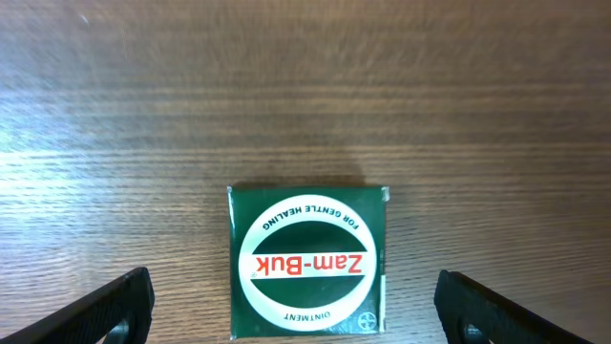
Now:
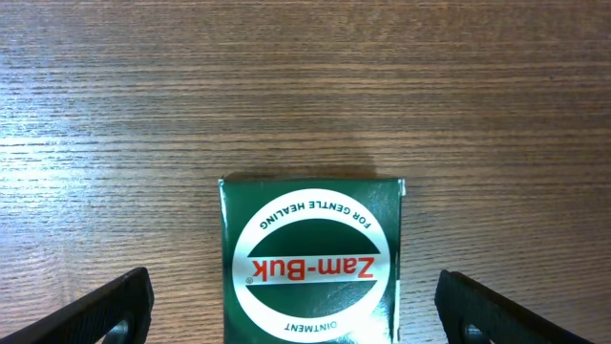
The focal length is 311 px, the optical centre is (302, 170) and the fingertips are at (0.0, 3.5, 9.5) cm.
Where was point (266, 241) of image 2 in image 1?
[268, 240]
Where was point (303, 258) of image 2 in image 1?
[300, 255]
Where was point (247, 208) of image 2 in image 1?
[252, 212]
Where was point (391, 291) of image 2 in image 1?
[377, 285]
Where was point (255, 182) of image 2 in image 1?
[258, 189]
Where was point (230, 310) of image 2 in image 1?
[237, 301]
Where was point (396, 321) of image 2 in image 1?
[382, 312]
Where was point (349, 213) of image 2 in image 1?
[340, 216]
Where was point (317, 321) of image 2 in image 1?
[312, 311]
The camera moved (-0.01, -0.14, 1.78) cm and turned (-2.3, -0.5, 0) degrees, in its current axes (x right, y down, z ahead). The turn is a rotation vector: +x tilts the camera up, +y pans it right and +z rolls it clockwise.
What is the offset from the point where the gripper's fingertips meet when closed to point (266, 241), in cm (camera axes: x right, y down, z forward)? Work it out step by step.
Match in image 1: (268, 240)
Lens distortion: small
With the camera's turn undone = (268, 240) rotated by (2.3, 0.5, 0) degrees = (271, 227)
Disparity in y = 227 - 241 = -14 px
Pixels from centre = 227 - 170 = 57 px
Depth = (focal length * move down - pixels from centre * move ahead) / disparity = (311 * (-0.14) - 57 * 1.78) / (-14) = (-43.54 - 101.46) / (-14) = -145 / (-14) = 10.4 cm
Right of the camera = (x - centre x) * depth / focal length = (266 - 302) * 10.4 / 311 = -1.2 cm
Down from the camera = (y - centre y) * depth / focal length = (241 - 170) * 10.4 / 311 = 2.4 cm
Offset = (right, down, depth) - fingertips = (-1.2, 2.4, 10.4) - (0.0, 3.5, 9.5) = (-1.2, -1.1, 0.9) cm
Between the fingers? maybe
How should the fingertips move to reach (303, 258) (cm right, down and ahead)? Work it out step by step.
Match in image 1: (300, 255)
Lens distortion: small
With the camera's turn undone = (300, 255) rotated by (2.3, 0.5, 0) degrees = (303, 242)
Disparity in y = 242 - 258 = -16 px
Pixels from centre = 242 - 170 = 72 px
Depth = (focal length * move down - pixels from centre * move ahead) / disparity = (311 * (-0.14) - 72 * 1.78) / (-16) = (-43.54 - 128.16) / (-16) = -171.7 / (-16) = 10.7 cm
Right of the camera = (x - centre x) * depth / focal length = (303 - 302) * 10.7 / 311 = 0.0 cm
Down from the camera = (y - centre y) * depth / focal length = (258 - 170) * 10.7 / 311 = 3.0 cm
Offset = (right, down, depth) - fingertips = (0.0, 3.0, 10.7) - (0.0, 3.5, 9.5) = (0.0, -0.5, 1.2) cm
Between the fingers? maybe
